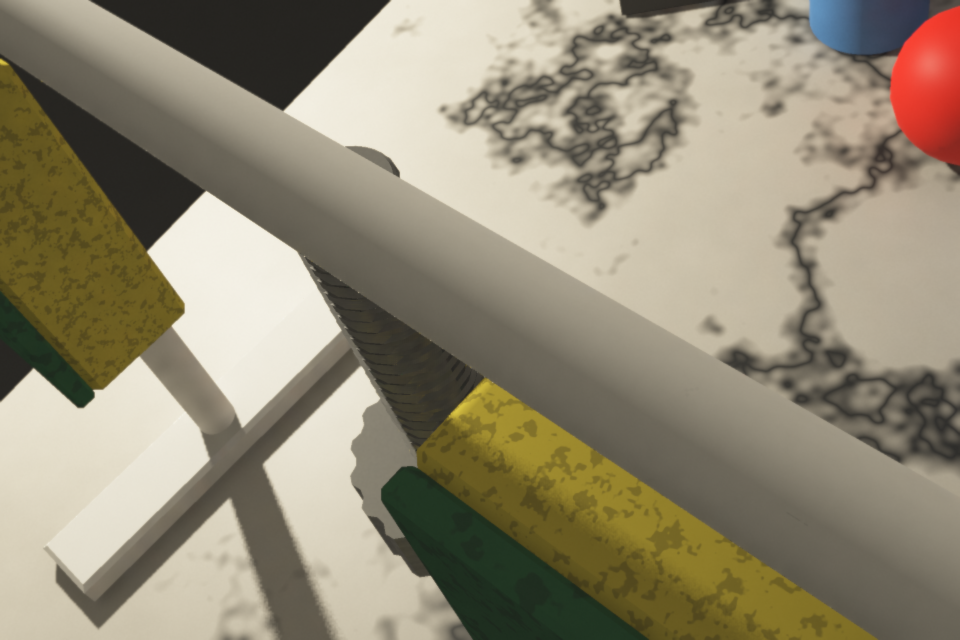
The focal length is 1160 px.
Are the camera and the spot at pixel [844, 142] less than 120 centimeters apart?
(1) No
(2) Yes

(2) Yes

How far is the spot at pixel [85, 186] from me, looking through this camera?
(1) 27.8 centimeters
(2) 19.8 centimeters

(1) 27.8 centimeters

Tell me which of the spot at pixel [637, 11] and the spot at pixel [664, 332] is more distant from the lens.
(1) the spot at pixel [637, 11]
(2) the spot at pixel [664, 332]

(1) the spot at pixel [637, 11]

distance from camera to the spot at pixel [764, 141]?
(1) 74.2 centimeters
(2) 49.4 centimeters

(2) 49.4 centimeters

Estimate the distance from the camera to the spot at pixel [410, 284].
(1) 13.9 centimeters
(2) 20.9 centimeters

(1) 13.9 centimeters

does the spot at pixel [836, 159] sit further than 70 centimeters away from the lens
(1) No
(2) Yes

(1) No

